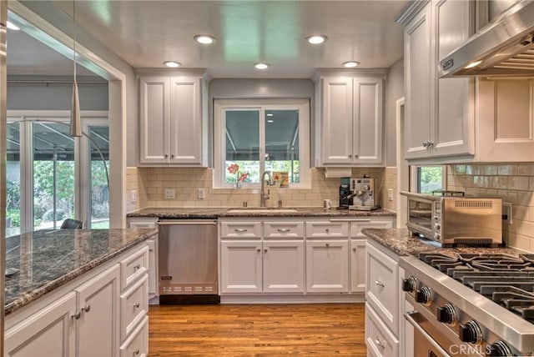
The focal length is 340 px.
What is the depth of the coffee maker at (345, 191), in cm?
370.7
